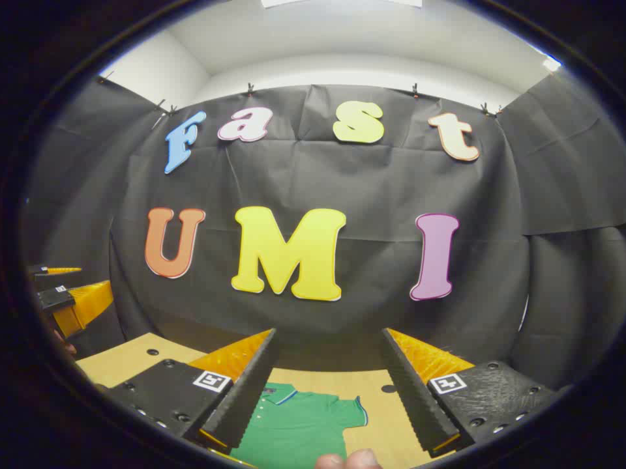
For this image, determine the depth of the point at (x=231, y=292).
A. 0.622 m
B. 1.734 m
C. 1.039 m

A

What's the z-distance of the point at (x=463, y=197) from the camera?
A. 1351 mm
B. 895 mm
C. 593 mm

C

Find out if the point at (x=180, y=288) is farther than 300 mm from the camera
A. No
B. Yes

B

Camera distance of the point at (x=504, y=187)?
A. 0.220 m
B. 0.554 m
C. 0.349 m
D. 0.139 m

B

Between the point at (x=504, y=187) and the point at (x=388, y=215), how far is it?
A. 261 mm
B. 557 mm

B

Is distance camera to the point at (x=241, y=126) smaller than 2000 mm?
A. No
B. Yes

B

